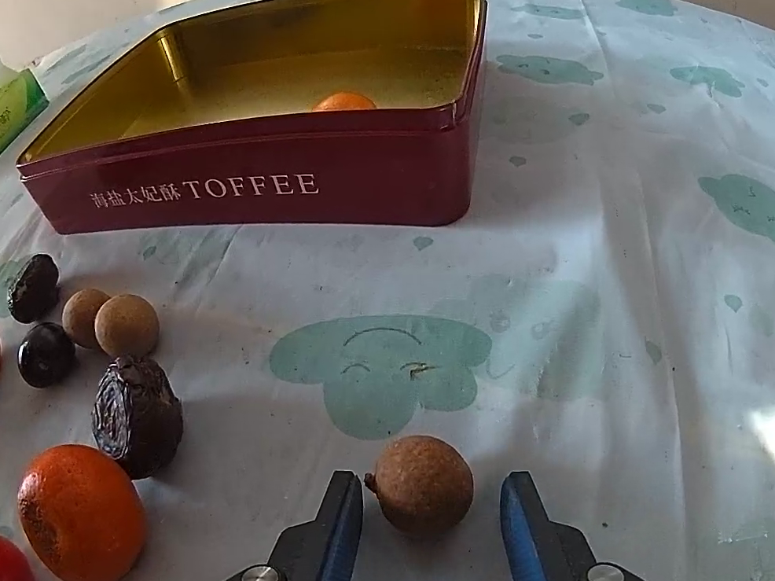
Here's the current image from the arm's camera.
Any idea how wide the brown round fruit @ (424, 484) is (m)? 0.024 metres, roughly.
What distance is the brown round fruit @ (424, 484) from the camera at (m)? That's 0.110 metres.
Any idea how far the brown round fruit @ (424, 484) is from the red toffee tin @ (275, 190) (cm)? I'd say 12.9 centimetres.
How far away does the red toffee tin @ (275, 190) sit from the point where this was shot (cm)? Approximately 17.4 centimetres.
